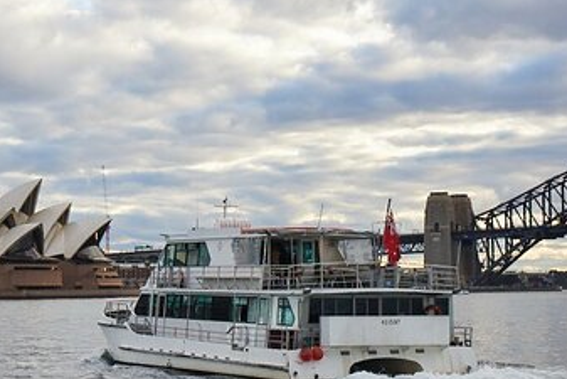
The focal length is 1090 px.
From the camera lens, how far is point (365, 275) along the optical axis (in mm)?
36518

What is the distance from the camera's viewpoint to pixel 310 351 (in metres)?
32.6

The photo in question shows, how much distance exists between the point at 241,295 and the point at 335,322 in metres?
5.16

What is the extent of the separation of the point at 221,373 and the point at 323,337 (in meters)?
5.55

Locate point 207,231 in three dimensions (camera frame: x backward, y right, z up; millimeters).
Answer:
(-41075, -2878, -1609)

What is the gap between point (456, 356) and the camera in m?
34.2

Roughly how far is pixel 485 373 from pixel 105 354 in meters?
19.0

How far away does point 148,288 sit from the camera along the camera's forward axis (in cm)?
4296

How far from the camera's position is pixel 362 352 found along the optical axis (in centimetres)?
3322

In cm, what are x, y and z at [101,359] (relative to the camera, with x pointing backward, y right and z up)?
(-4661, -787, -738)

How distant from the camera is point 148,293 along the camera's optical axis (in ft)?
141

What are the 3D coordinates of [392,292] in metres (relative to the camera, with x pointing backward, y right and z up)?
(-33.39, 3.32, -3.14)

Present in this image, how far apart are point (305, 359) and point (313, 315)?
5.77 ft

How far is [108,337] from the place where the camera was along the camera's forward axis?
148ft

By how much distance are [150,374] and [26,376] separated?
4848 mm

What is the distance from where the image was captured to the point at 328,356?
32.9 metres

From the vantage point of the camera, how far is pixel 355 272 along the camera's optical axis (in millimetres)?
35207

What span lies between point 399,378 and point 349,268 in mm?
5283
